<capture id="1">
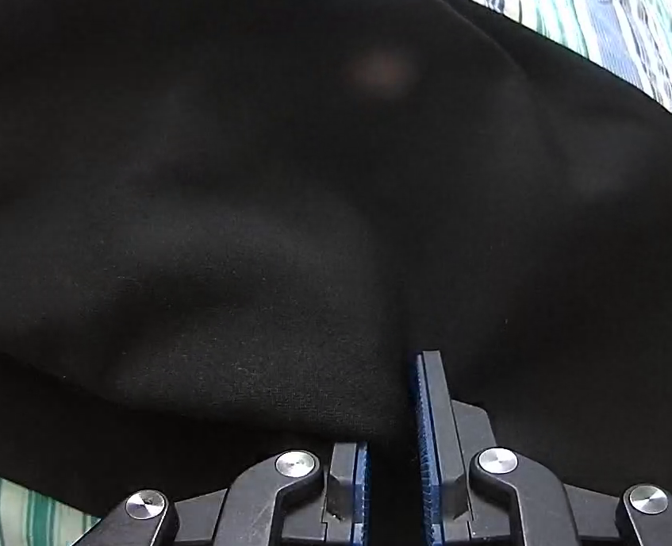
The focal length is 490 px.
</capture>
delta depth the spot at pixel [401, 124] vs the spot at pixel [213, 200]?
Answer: Around 0.025 m.
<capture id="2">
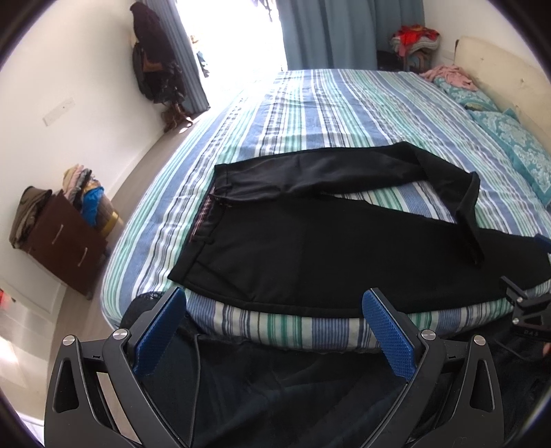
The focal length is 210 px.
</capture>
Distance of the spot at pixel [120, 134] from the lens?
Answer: Around 1.562 m.
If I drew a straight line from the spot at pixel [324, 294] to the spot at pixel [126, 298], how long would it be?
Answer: Around 0.390 m.
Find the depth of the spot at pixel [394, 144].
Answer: Around 0.479 m.
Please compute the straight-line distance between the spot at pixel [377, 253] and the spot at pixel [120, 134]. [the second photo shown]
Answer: Around 2.309 m.
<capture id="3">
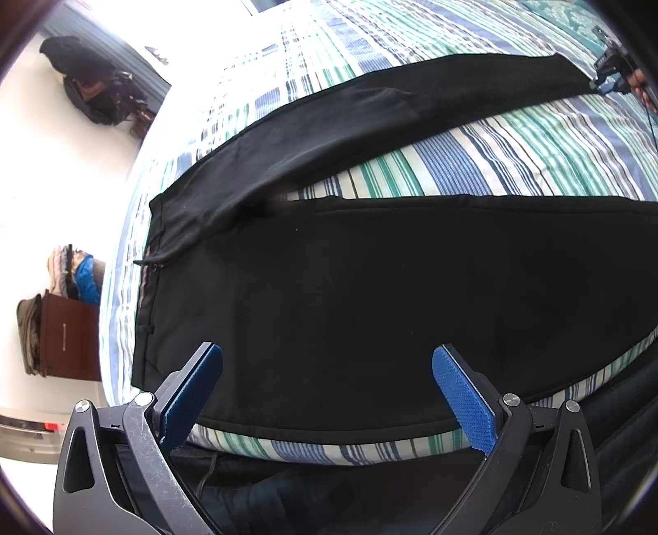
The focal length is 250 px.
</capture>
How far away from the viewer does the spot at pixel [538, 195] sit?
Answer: Around 0.176 m.
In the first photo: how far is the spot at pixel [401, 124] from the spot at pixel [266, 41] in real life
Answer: Around 0.056 m.
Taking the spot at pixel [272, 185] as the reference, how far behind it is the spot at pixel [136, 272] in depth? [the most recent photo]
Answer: Around 0.109 m.
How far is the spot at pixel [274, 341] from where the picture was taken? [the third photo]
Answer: Around 0.216 m.
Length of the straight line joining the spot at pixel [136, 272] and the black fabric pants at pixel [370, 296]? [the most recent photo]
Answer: Around 0.416 m.
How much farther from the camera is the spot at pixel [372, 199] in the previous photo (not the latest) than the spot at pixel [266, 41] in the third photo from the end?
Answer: 0.244 m.
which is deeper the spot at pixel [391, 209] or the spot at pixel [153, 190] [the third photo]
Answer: The spot at pixel [153, 190].
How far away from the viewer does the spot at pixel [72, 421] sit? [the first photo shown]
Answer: Around 0.118 m.
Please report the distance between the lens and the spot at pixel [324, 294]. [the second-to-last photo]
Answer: Around 0.287 m.
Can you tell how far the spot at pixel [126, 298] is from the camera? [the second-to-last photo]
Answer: Around 0.352 m.
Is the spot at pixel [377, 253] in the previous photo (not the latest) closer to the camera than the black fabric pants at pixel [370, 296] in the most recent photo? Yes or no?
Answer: No.
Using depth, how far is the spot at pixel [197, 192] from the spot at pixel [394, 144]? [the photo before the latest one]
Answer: Around 0.547 m.
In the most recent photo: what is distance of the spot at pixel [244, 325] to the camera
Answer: Around 0.231 m.
